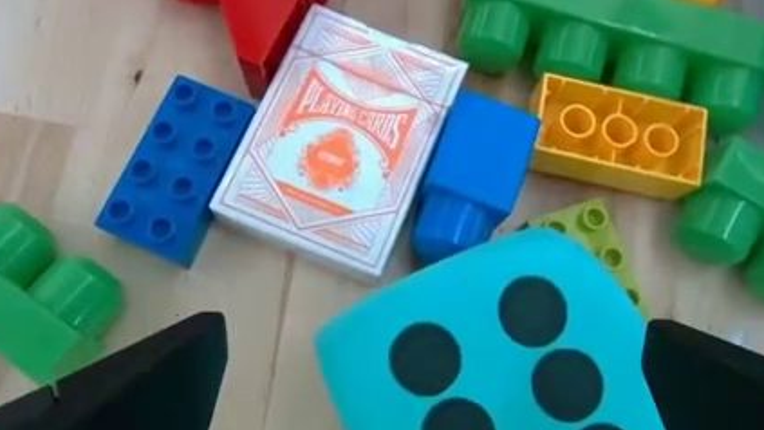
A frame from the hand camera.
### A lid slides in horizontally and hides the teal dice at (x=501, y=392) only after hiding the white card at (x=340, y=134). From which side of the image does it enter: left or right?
left

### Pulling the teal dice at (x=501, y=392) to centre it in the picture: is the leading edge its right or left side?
left

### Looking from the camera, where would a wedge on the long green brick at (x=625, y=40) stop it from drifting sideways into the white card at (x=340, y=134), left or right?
left

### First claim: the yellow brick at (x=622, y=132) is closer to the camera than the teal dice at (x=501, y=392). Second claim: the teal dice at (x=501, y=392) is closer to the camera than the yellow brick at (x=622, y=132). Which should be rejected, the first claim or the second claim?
the first claim

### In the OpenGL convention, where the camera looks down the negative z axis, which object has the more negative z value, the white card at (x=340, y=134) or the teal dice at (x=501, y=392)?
the white card

